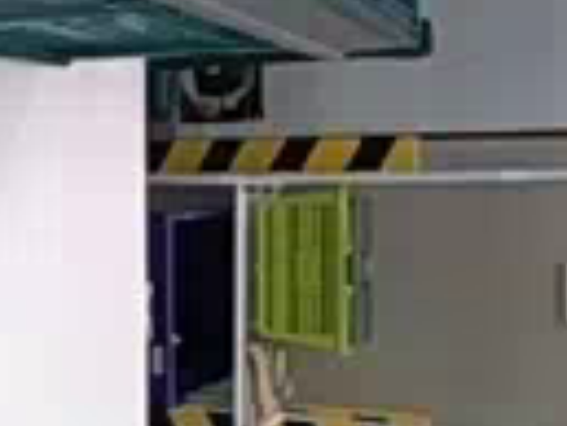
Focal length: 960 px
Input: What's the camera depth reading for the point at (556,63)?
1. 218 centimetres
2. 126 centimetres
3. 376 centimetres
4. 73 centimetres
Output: 1
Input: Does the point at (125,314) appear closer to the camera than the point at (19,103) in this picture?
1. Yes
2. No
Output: 2
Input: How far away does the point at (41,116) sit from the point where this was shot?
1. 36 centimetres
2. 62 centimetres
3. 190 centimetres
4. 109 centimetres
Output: 2
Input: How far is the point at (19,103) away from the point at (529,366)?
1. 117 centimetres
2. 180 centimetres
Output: 2
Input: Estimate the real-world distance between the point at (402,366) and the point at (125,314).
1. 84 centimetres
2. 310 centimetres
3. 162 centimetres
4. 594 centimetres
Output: 3
